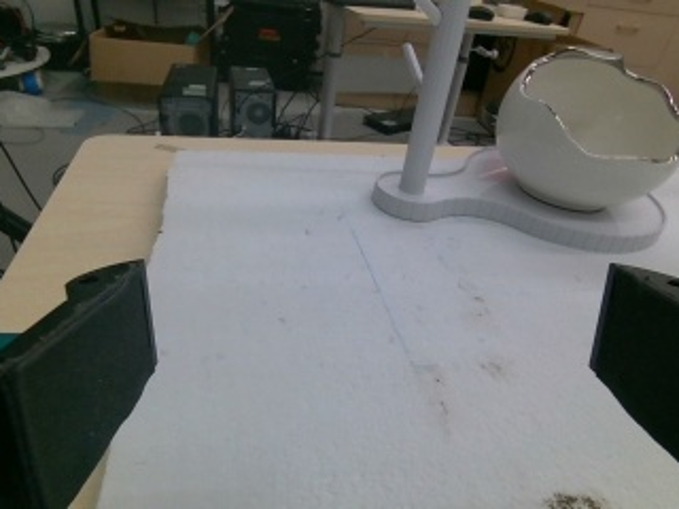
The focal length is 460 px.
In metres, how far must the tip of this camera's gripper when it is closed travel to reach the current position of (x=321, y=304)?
0.151

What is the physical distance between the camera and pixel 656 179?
0.329 meters

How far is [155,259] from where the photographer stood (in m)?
0.276

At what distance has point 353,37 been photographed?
6.512ft

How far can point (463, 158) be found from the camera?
47.0cm

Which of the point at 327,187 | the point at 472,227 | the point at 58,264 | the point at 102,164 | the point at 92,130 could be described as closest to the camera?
the point at 58,264

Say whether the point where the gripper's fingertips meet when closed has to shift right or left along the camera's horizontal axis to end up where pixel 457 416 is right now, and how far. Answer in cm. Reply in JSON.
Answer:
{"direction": "right", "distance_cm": 4.7}

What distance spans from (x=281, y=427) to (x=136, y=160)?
321mm

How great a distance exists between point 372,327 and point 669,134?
11.31 inches

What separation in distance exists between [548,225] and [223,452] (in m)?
0.283

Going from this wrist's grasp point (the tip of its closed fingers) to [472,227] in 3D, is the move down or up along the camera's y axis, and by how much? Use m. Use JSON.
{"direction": "up", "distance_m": 0.028}

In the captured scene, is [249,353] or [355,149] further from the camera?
[355,149]

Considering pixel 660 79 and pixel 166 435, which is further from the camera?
pixel 660 79

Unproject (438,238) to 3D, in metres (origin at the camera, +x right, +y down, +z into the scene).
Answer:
(0.071, -0.012, 0.335)

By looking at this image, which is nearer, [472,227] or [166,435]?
[166,435]

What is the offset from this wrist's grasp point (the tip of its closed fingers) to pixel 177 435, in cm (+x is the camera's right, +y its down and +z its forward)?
(-7.3, 6.7, 7.2)

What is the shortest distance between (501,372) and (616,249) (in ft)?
0.590

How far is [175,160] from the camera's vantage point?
38.9cm

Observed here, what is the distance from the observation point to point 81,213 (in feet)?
1.114

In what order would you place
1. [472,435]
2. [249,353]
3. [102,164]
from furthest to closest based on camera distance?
[102,164], [249,353], [472,435]

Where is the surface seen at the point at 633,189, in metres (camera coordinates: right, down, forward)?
(0.212, -0.047, 0.336)

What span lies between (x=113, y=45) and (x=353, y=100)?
1211mm

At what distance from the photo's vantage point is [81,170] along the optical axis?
15.50 inches

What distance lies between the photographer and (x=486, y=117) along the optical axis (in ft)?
8.495

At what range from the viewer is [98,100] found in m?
2.240

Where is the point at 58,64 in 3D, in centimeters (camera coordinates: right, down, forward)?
(-157.3, -106.3, 251.4)

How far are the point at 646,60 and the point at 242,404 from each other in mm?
3342
